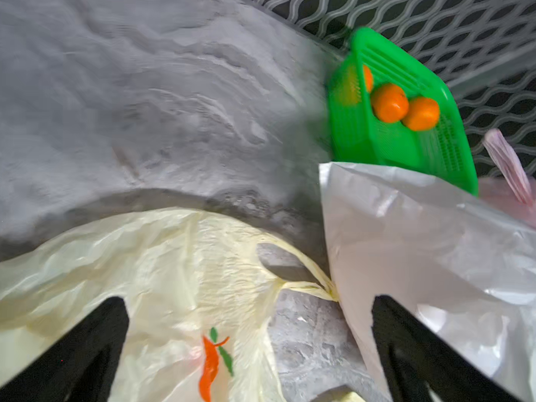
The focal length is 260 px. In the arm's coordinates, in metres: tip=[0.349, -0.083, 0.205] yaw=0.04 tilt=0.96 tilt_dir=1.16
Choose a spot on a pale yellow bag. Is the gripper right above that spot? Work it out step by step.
Pale yellow bag: pixel (175, 260)
Spot straight below the gripper: (152, 289)
Error right in the picture ~ 0.019 m
Error up in the picture ~ 0.024 m
Picture right, in the arm's axes = (cos(yaw), sin(yaw)) = (cos(0.04), sin(0.04)) = (0.999, 0.040)
Picture up, in the arm's axes = (-sin(yaw), cos(yaw)) = (-0.040, 0.999)
Move = error right * picture right + error up * picture up = 0.019 * (0.999, 0.040) + 0.024 * (-0.040, 0.999) = (0.018, 0.025) m
New position = tip + move = (0.349, -0.083) + (0.018, 0.025) = (0.367, -0.058) m
Distance to move = sqrt(0.018**2 + 0.025**2) = 0.031 m
Lined up (within 0.02 m)? 0.031 >= 0.02, so no
